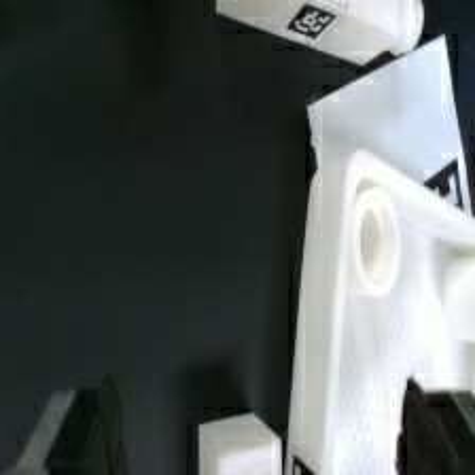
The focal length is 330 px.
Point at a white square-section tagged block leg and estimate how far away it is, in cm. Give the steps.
Location: (240, 444)
Endpoints: (200, 444), (280, 444)
Apparent size = 280 − 200 = 80 px
Real size ≈ 3.9 cm
Depth = focal length × real size / apparent size = 330 × 3.9 / 80 = 16.1 cm
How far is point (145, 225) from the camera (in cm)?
16.1
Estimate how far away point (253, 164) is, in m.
0.184
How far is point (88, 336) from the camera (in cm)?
15.0
